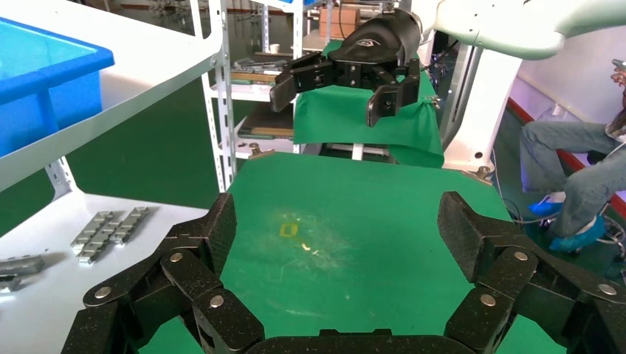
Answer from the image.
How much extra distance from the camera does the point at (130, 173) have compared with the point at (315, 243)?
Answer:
Approx. 1357 millimeters.
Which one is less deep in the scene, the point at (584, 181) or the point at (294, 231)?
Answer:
The point at (294, 231).
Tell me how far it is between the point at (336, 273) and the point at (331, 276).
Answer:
Approx. 10 millimeters.
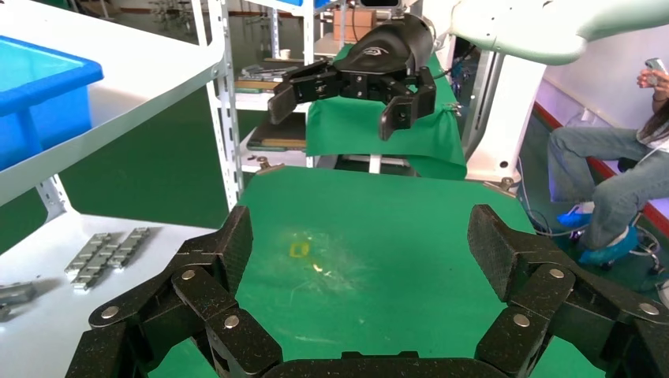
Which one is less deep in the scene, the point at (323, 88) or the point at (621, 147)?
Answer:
The point at (323, 88).
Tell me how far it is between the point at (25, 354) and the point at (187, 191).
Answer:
Approx. 1516 millimeters.
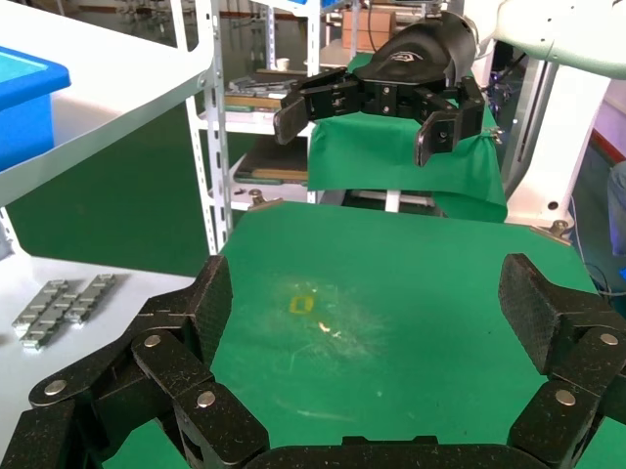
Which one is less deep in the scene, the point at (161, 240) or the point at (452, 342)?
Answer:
The point at (452, 342).
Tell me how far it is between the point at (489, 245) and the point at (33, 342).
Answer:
Approx. 672 millimeters.
